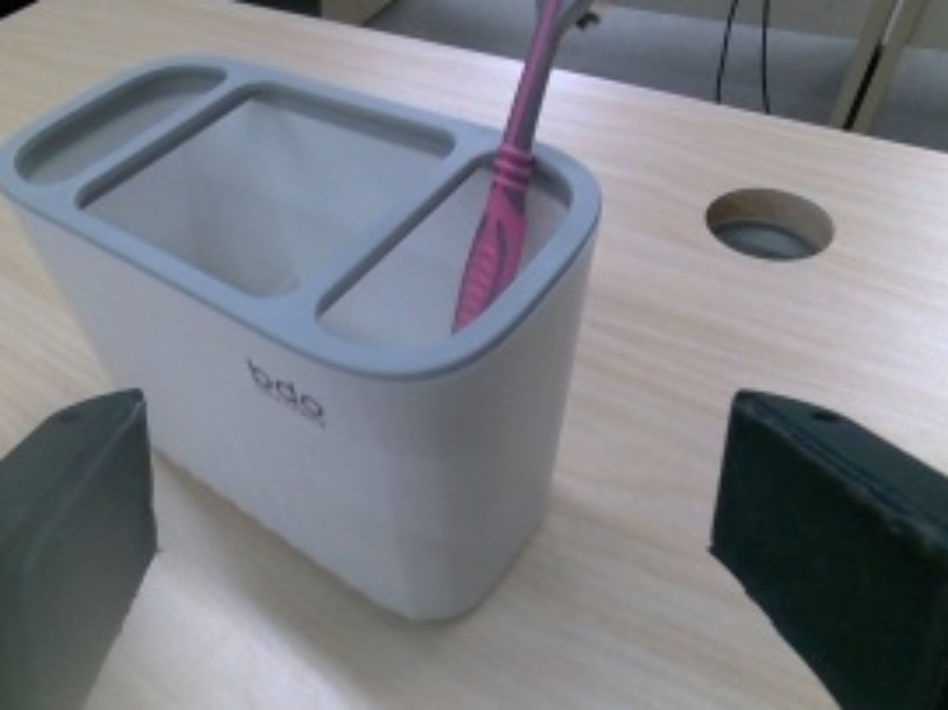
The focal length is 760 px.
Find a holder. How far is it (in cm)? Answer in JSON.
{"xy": [327, 400], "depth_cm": 14.7}
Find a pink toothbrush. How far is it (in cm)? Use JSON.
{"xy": [508, 159], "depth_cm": 16.6}
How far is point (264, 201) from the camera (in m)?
0.245
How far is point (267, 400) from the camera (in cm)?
16.5
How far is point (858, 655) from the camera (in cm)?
7.3
